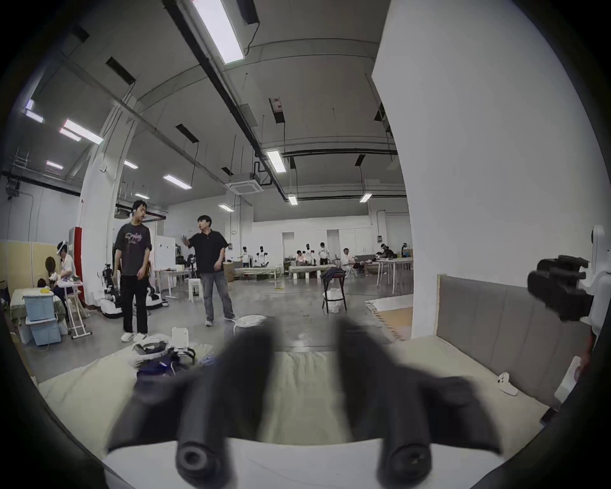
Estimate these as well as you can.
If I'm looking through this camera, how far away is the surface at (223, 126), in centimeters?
478 cm
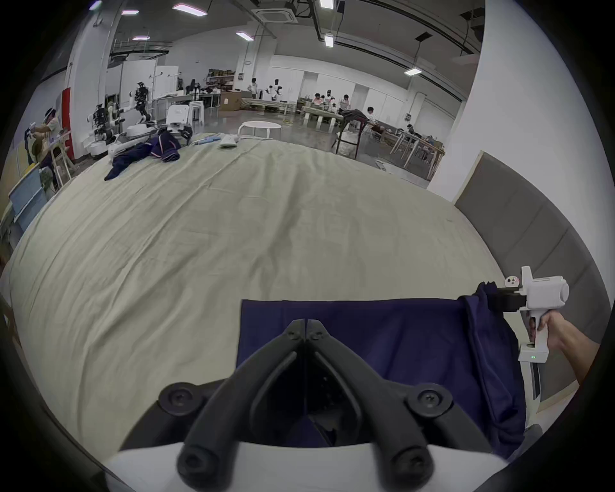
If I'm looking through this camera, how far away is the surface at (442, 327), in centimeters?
23 cm
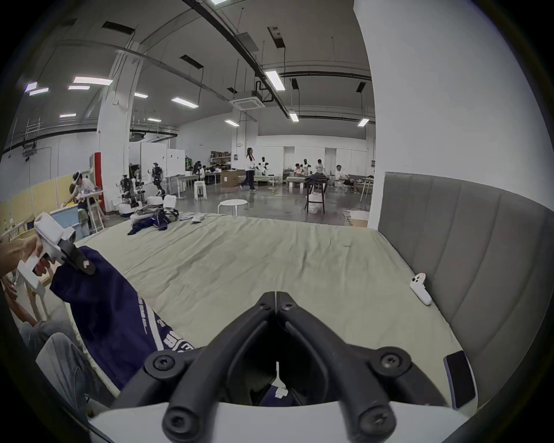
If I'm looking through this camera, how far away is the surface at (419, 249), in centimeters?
47 cm
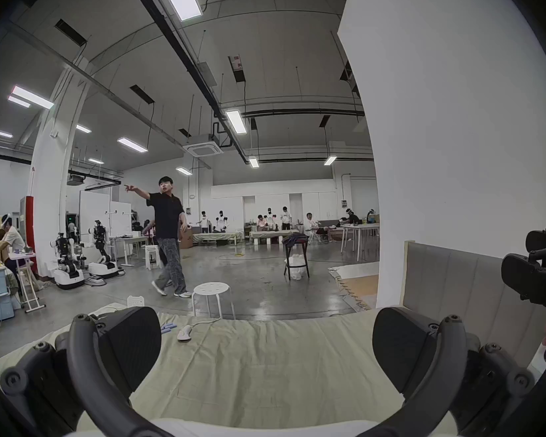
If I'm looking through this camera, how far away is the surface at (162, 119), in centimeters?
604 cm
